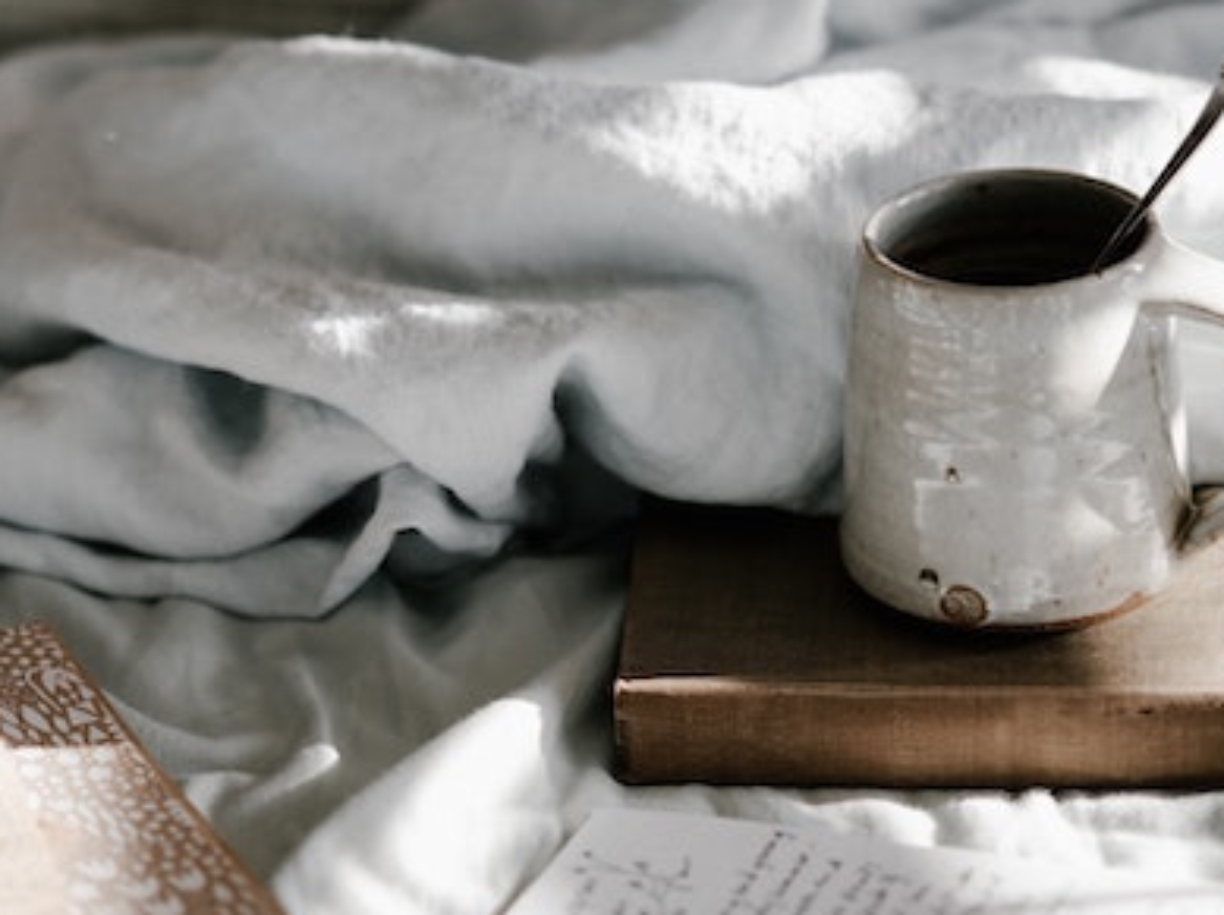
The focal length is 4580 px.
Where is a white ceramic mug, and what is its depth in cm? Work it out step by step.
Position in the image: (1036, 404)
Edge pixels: (973, 624), (1099, 177)
Span in the image = sqrt((1099 - 973)^2 + (624 - 177)^2) = 464 px
Real span ≈ 11.3 cm
Distance = focal length * real span / span in the image = 4580 * 11.3 / 464 = 111.5 cm
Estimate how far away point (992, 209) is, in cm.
113.6
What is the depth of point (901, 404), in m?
1.108
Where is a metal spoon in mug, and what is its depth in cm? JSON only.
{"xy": [1178, 158], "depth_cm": 110.0}
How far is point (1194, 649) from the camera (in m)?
1.127
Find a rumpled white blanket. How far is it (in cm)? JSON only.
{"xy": [737, 165], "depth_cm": 119.1}
